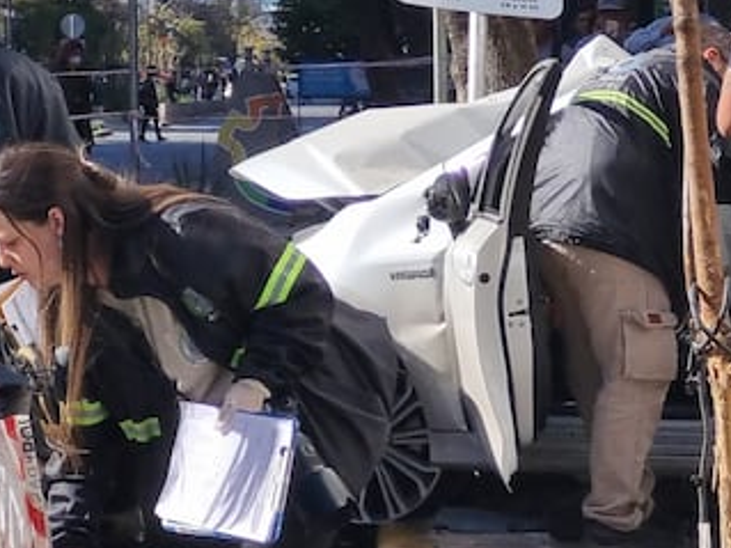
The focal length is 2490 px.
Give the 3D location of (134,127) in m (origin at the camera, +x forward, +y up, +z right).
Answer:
(19.30, 1.12, -1.77)

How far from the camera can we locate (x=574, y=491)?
7849mm

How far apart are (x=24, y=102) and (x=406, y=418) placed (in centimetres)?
166

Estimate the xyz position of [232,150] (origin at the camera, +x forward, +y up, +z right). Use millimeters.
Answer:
(21917, 1081, -1157)

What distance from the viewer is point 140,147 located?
74.9 feet

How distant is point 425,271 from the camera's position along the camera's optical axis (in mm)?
7346

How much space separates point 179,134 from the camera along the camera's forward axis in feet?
108

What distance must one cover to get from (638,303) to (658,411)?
13.6 inches

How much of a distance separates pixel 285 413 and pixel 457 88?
7832 mm

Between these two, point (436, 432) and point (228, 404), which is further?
point (436, 432)

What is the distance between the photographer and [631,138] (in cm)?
701

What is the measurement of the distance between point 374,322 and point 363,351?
261 mm

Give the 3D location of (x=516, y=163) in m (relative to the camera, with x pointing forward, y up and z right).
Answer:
(6.92, 0.31, 0.42)

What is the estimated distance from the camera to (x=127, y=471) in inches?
205

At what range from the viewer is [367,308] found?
7.42m

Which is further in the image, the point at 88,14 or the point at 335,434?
the point at 88,14

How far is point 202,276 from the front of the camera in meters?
4.85

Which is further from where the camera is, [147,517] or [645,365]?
[645,365]

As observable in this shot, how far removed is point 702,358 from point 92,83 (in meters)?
29.3

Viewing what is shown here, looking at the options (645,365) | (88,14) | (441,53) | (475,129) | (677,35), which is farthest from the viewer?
(88,14)

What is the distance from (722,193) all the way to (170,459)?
2.71 meters

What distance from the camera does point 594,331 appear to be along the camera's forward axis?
7.11m

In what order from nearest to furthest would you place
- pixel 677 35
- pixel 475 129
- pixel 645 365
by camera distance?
pixel 677 35 < pixel 645 365 < pixel 475 129
